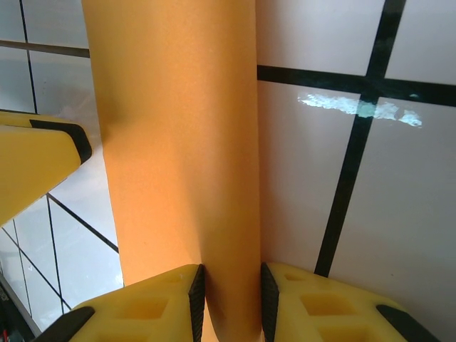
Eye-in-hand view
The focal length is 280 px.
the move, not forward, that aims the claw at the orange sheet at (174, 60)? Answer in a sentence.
In the wrist camera view, aligning the jaws with the orange sheet takes a move of 0.017 meters left and 0.066 meters up.
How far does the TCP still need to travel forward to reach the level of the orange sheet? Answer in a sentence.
Measured along the approach axis, the fingertips are short of the orange sheet by 0.016 meters.
